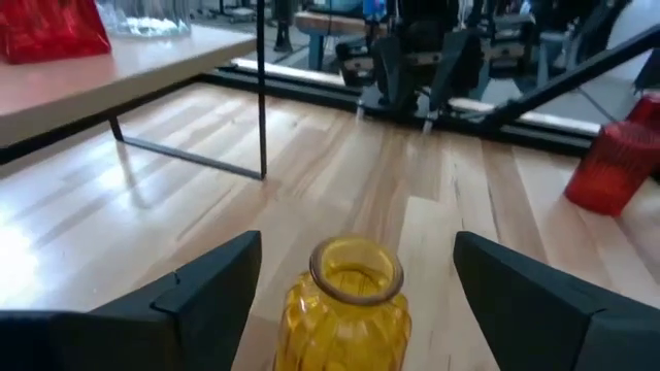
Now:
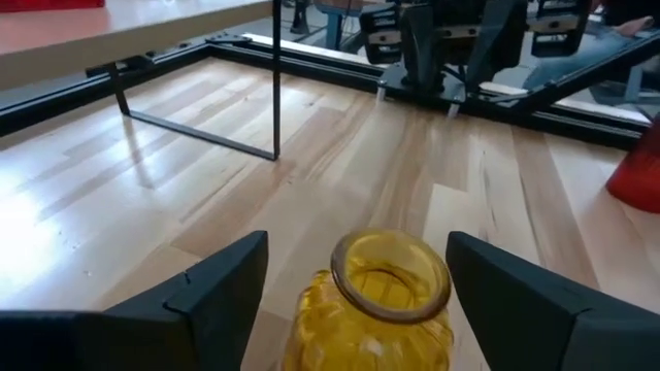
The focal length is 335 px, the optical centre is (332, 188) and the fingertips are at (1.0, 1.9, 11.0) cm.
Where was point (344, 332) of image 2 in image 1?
[322, 317]
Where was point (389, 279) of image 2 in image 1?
[358, 276]
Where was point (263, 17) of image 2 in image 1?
[249, 52]
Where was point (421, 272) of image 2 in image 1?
[381, 269]
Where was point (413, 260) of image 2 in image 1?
[375, 260]
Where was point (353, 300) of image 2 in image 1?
[327, 290]
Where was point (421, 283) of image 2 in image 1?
[382, 277]
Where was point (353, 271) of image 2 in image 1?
[329, 271]
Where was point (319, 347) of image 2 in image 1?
[302, 331]
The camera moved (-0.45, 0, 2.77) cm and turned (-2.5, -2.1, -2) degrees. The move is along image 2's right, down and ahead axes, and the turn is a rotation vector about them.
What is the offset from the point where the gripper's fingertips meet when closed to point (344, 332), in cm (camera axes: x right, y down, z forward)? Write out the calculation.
Same point in image 1: (322, 317)
Lens distortion: small
Without the rotation = (322, 317) rotated by (2.5, 2.1, 2) degrees = (330, 300)
Parallax in y = 300 - 332 = -32 px
Pixels from centre = 300 - 188 = 112 px
Depth = (focal length * move down - pixels from centre * move ahead) / parallax = (335 * 0 - 112 * 2.77) / (-32) = (0 - 310.24) / (-32) = -310.24 / (-32) = 9.7 cm
Right of the camera = (x - centre x) * depth / focal length = (344 - 332) * 9.7 / 335 = 0.3 cm
Down from the camera = (y - centre y) * depth / focal length = (332 - 188) * 9.7 / 335 = 4.2 cm
From the fingertips = (right, down, depth) - fingertips = (0.3, 4.2, 9.7) - (1.0, 1.9, 11.0) = (-0.7, 2.3, -1.3) cm
Between the fingers? maybe
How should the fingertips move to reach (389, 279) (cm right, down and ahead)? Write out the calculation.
Same point in image 1: (358, 276)
Lens distortion: small
Without the rotation = (358, 276) rotated by (2.5, 2.1, 2) degrees = (367, 262)
Parallax in x = 367 - 389 = -22 px
Pixels from centre = 367 - 332 = 35 px
Depth = (focal length * move right - pixels from centre * move ahead) / parallax = (335 * (-0.45) - 35 * 2.77) / (-22) = (-150.75 - 96.95) / (-22) = -247.7 / (-22) = 11.3 cm
Right of the camera = (x - centre x) * depth / focal length = (389 - 332) * 11.3 / 335 = 1.9 cm
Down from the camera = (y - centre y) * depth / focal length = (279 - 188) * 11.3 / 335 = 3.1 cm
From the fingertips = (right, down, depth) - fingertips = (1.9, 3.1, 11.3) - (1.0, 1.9, 11.0) = (0.9, 1.2, 0.3) cm
Between the fingers? maybe
